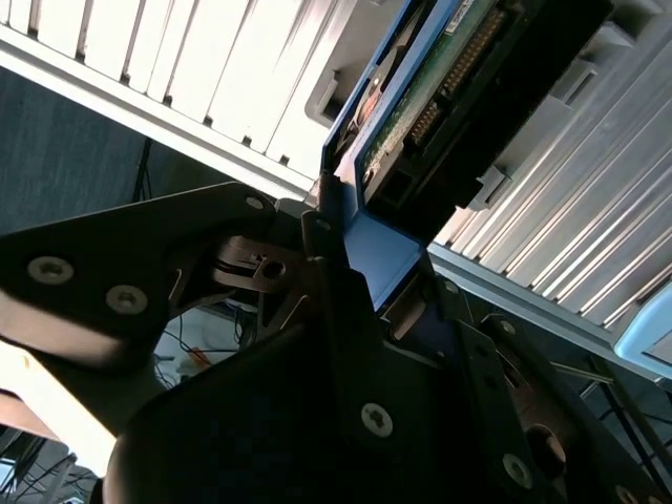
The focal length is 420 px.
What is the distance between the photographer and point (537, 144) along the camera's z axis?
38.8 cm

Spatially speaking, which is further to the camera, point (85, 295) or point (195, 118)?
point (195, 118)

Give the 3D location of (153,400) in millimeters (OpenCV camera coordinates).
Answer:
(-26, 22, 60)

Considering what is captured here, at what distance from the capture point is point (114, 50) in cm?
35.8

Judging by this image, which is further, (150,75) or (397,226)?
(150,75)

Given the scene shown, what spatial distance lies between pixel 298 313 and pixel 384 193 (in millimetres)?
46

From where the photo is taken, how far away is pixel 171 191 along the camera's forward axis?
1267 mm

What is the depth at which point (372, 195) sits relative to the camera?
0.399 feet

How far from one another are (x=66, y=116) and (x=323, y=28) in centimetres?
111.6

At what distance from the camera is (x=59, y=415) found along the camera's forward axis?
6.7 centimetres

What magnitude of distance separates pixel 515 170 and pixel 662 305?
227 mm

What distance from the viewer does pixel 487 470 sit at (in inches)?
2.62

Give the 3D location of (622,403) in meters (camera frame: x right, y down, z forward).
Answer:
(1.005, 0.539, 1.437)

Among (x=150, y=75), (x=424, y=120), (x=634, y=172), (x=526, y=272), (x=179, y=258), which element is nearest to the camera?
(x=179, y=258)

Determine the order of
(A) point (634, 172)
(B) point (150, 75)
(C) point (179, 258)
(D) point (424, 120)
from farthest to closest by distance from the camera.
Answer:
(A) point (634, 172) > (B) point (150, 75) > (D) point (424, 120) > (C) point (179, 258)

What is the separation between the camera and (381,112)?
0.15 meters

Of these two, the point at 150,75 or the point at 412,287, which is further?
the point at 150,75

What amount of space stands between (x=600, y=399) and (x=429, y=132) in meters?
1.92

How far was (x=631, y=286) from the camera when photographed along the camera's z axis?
481mm

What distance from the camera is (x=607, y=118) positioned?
0.38m

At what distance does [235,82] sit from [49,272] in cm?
34.3

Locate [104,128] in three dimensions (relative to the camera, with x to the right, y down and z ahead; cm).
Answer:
(-65.6, -34.5, 117.3)

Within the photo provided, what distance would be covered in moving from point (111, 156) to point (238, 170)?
39.45 inches
